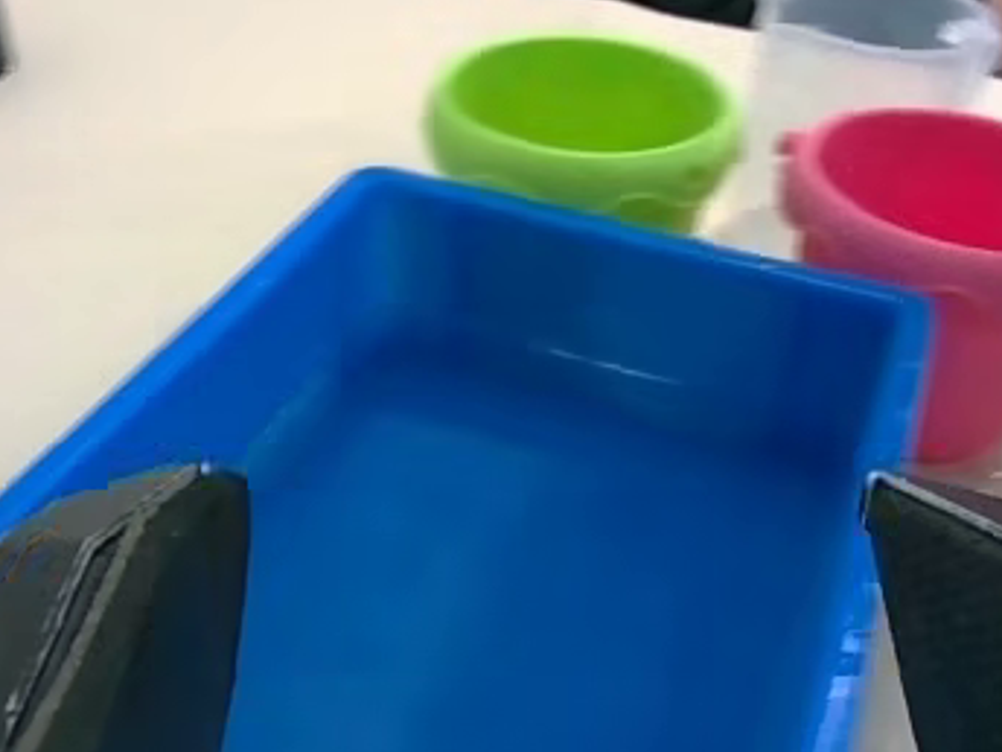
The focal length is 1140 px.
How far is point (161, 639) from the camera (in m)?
0.070
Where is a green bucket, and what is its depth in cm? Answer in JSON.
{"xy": [522, 100], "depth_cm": 42.5}
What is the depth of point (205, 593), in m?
0.081
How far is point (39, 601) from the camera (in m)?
0.066
